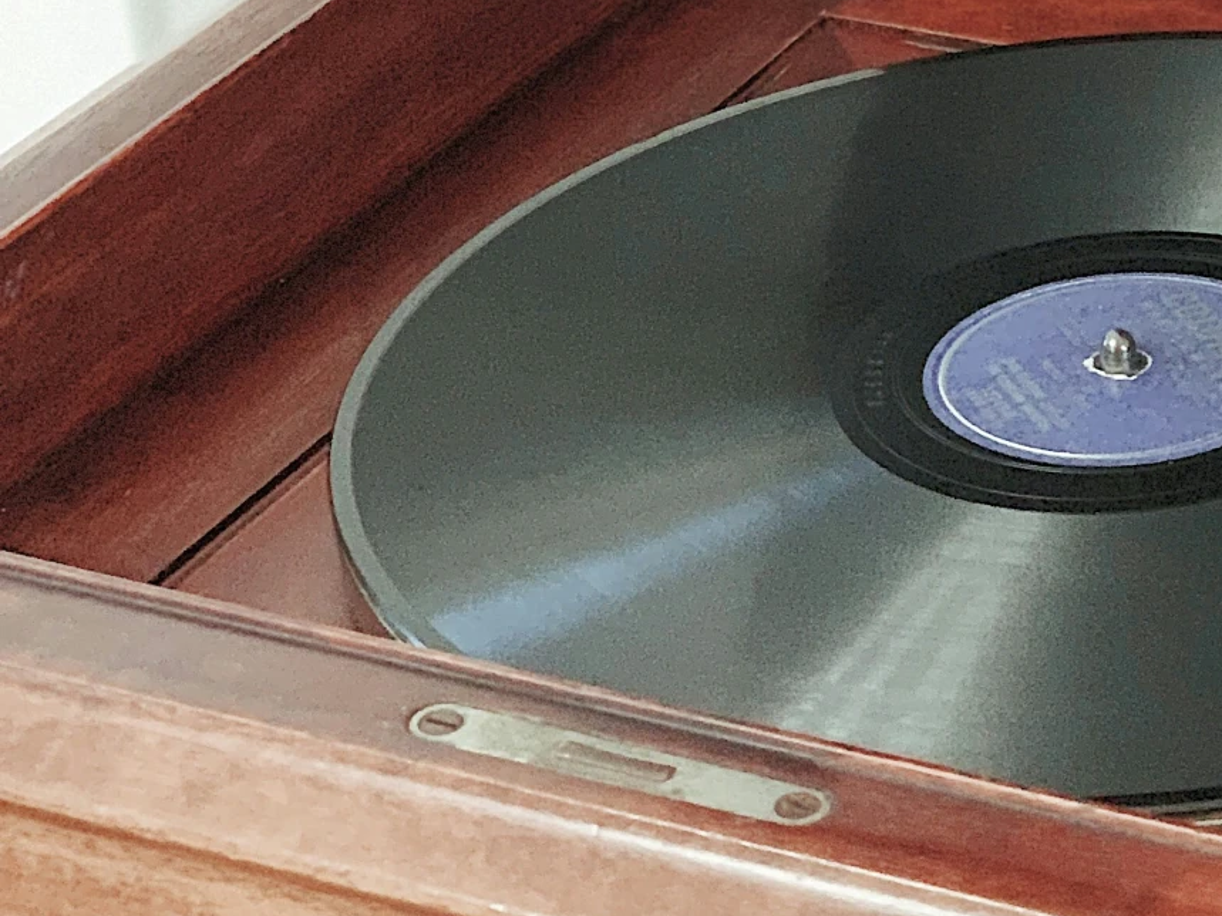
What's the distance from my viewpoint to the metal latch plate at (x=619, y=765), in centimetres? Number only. 100.4
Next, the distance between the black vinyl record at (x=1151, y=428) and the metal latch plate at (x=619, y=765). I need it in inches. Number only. 6.2
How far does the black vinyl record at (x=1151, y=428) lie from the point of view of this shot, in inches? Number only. 44.2
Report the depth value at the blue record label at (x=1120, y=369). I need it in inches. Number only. 44.7
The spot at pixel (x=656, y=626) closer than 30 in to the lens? No
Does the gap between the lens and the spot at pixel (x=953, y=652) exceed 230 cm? No
